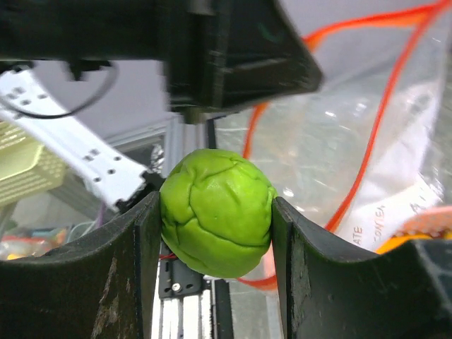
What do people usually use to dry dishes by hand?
A dish towel
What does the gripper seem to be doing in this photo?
Holding a round green object
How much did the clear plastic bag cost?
The photo can't tell.
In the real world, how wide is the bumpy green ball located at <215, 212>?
2.0 inches.
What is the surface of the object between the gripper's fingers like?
It is shiny and uneven, with bumps and dents.
